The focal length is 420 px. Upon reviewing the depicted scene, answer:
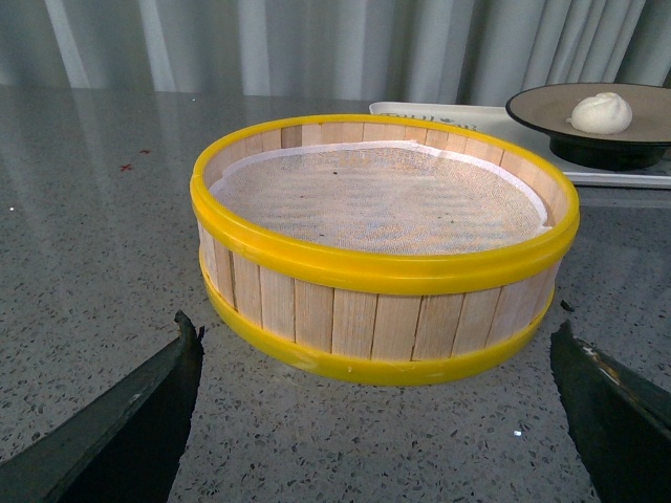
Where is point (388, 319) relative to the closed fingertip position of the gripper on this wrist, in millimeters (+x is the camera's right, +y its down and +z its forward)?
(13, 4, 71)

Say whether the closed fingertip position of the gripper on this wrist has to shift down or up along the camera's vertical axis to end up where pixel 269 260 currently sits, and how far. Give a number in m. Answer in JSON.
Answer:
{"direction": "up", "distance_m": 0.020}

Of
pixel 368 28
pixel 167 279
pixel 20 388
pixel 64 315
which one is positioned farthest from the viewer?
pixel 368 28

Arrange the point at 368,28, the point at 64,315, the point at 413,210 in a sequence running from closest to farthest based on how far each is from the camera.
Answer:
the point at 64,315, the point at 413,210, the point at 368,28

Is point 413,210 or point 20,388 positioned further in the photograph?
point 413,210

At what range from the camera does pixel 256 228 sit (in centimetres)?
17.7

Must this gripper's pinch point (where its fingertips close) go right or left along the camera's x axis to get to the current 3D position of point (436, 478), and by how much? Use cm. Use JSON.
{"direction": "right", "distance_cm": 2.9}

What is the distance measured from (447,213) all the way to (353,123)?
115 millimetres

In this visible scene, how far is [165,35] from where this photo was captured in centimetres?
64.1

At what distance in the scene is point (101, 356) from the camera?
0.655 feet

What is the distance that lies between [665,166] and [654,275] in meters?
0.266

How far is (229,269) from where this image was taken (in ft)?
0.648

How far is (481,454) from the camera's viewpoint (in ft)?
0.543

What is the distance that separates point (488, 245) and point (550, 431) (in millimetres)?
109

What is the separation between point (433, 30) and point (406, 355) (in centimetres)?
61.5

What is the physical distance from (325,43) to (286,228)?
0.536m

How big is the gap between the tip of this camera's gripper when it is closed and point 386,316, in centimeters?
7.1

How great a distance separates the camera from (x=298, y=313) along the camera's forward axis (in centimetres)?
18.2

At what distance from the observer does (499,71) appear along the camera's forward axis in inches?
26.41

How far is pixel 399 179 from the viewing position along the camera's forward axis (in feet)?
1.089

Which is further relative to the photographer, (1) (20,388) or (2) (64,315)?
(2) (64,315)

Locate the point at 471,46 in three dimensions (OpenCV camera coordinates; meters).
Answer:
(0.222, -0.344, 0.677)

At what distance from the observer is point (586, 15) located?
2.008 ft

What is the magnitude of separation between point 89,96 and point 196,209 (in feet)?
1.952

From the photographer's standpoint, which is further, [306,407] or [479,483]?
[306,407]

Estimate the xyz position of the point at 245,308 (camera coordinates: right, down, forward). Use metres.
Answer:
(-0.043, 0.025, 0.202)

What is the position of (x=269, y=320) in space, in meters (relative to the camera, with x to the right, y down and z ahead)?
(-0.030, 0.029, 0.193)
